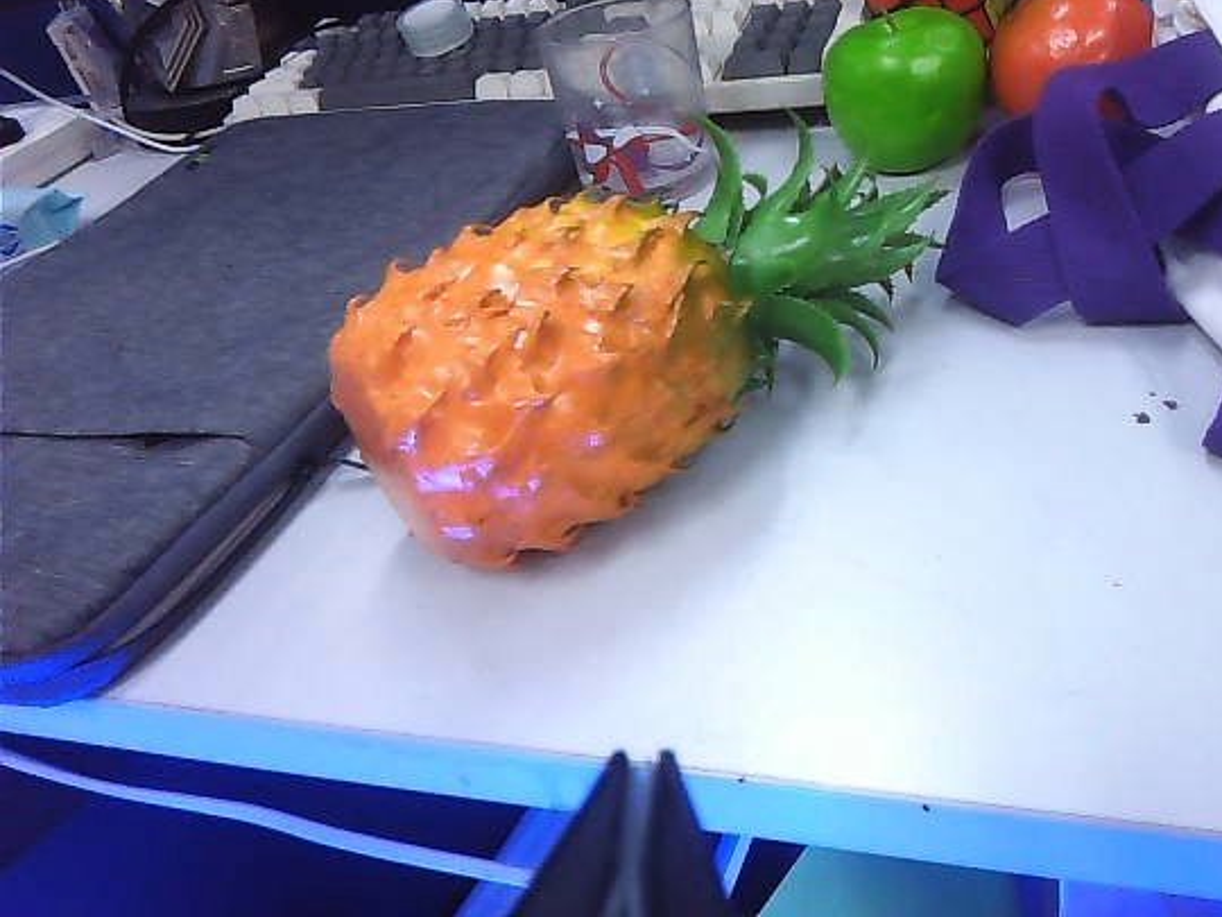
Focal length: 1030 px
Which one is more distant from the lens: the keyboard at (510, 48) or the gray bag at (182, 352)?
the keyboard
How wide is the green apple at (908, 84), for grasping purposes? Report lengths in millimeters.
about 78 millimeters
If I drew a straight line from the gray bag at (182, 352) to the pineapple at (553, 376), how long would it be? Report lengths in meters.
about 0.246 meters
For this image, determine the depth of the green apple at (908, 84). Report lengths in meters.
about 0.486 meters
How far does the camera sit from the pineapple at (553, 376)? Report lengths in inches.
about 11.5 inches
